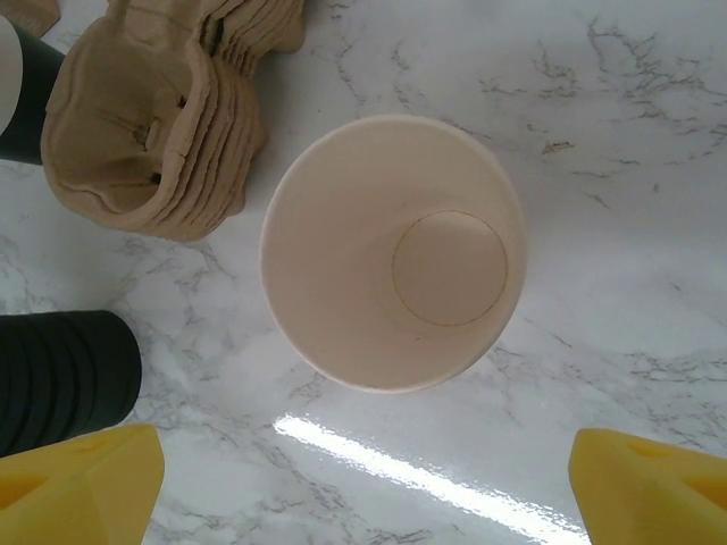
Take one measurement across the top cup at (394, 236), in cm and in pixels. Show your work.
Actual size ~ 8.5 cm
Opposite edges: (394, 115), (394, 392)
Size in the image = 392 - 115 = 277 px
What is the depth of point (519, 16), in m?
0.23
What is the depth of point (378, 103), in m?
0.26
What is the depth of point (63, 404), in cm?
27.0
